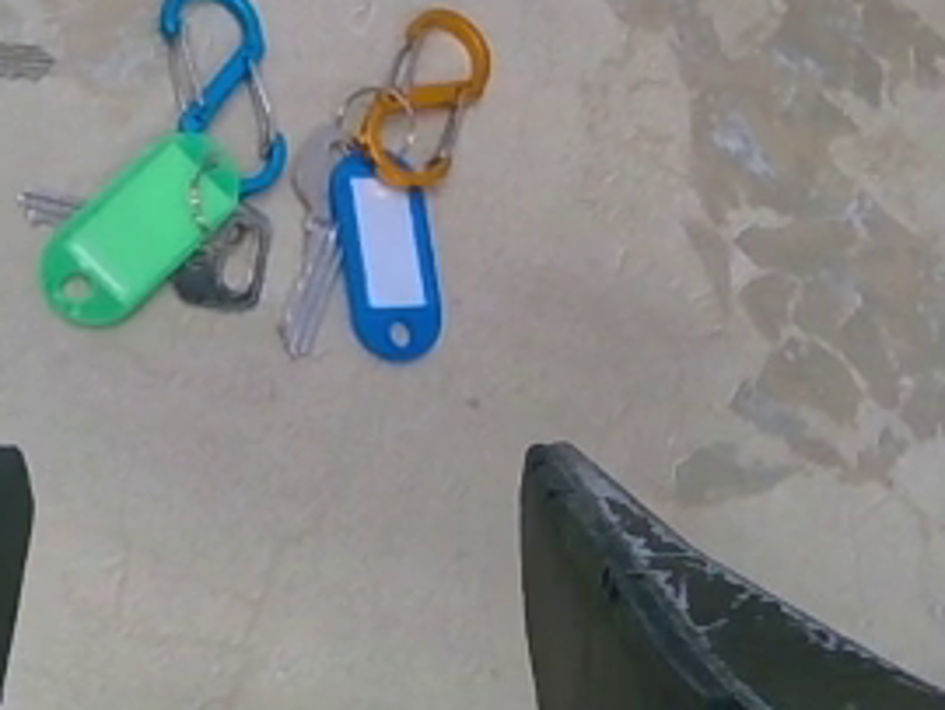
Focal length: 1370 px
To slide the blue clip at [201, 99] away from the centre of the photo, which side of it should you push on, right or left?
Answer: Right.
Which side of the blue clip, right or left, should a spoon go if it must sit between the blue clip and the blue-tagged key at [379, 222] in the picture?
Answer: Right.
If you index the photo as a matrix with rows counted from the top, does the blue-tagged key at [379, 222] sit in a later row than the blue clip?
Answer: Yes.
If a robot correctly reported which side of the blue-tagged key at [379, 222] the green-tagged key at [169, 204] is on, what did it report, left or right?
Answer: Left.
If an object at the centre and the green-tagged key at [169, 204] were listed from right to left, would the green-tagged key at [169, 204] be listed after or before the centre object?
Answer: After.
